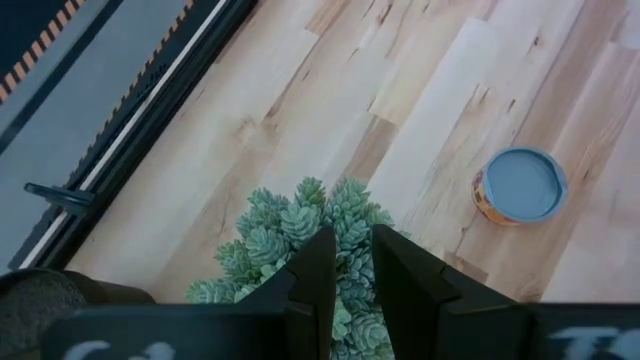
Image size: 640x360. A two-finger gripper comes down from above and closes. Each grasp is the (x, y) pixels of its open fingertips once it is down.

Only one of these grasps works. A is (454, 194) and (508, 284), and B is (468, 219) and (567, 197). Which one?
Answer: B

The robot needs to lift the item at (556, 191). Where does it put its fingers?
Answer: [[482, 151], [542, 232]]

